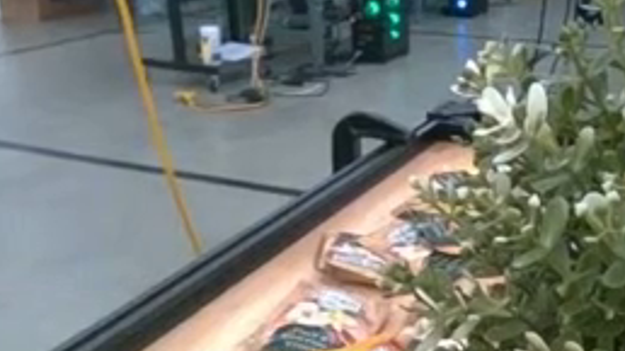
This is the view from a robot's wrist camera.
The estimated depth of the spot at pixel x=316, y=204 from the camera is 2.0 ft.
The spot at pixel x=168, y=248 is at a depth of 8.3 ft.
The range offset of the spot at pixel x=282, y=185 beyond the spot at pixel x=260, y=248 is 8.0 ft.
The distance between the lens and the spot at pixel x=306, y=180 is 9.9 ft.
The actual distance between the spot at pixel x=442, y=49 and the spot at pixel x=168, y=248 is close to 9.5 ft.
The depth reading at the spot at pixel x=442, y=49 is 16.2 ft.
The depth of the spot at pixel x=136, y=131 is 12.2 ft.
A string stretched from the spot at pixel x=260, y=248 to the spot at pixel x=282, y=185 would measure 8.0 ft.
